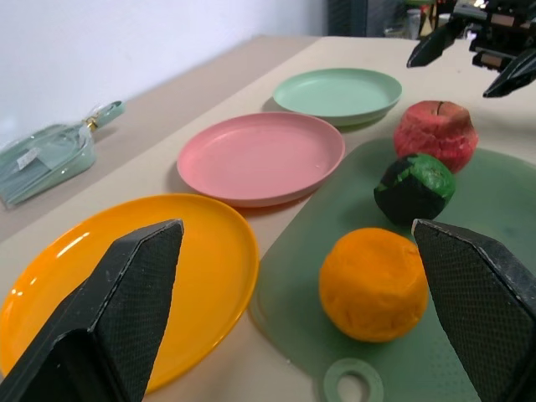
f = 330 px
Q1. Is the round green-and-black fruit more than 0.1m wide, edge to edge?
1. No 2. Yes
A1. 1. No

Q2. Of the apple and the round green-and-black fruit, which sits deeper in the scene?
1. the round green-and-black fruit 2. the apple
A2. 2. the apple

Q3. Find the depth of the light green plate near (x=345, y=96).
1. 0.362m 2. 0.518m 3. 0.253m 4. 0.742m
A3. 2. 0.518m

